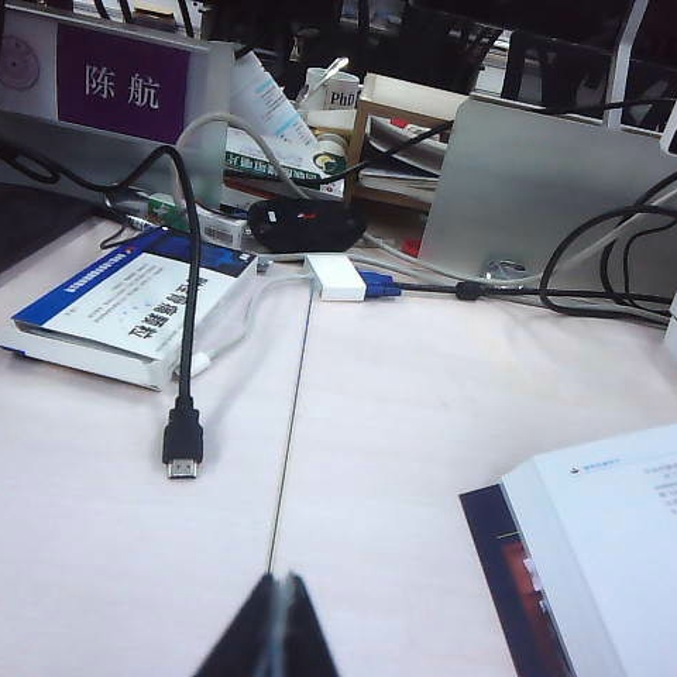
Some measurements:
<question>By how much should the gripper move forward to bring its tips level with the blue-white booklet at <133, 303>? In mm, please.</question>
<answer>319 mm</answer>
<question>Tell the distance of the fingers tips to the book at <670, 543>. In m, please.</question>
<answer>0.253 m</answer>
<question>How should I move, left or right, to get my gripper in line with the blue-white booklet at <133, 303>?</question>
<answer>left</answer>
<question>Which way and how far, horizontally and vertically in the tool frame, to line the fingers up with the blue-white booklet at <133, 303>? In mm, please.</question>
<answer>134 mm left, 106 mm down</answer>
